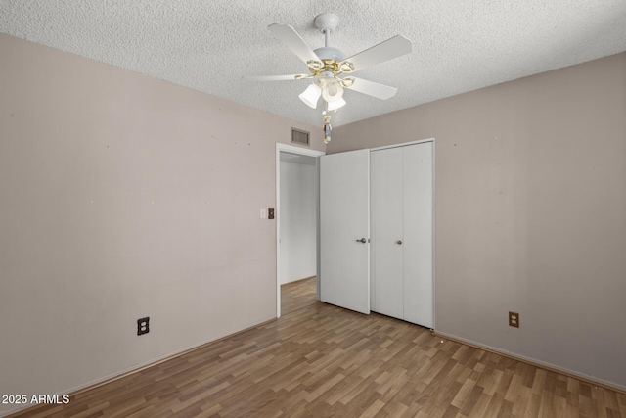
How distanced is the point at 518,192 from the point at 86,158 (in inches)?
137

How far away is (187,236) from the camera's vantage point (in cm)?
264

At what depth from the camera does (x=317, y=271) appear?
4.03 meters

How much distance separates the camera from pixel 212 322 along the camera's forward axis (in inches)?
111

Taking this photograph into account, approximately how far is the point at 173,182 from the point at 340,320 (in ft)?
7.58

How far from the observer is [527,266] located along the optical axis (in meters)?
2.45

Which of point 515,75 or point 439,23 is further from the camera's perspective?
point 515,75

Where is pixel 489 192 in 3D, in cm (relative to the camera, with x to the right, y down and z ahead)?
(162, -15, 265)

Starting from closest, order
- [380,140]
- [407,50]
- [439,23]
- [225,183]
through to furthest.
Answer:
[407,50]
[439,23]
[225,183]
[380,140]

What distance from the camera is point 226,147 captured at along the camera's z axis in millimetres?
2930

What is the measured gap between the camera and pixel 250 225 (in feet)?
10.3

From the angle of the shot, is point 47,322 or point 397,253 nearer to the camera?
point 47,322

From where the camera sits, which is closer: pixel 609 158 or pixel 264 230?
pixel 609 158

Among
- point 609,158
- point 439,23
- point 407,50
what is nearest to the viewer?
point 407,50

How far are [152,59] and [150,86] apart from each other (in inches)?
13.7

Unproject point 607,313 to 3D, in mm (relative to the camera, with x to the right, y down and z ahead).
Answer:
(2157, 766, 2107)

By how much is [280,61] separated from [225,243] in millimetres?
1759

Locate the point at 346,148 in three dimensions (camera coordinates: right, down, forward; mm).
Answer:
(448, -805, 3824)

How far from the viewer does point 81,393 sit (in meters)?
2.05

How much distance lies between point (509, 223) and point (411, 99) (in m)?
1.50

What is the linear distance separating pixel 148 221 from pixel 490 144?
3.10 m

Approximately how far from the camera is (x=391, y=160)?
10.9 ft

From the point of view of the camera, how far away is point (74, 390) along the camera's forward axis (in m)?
2.04
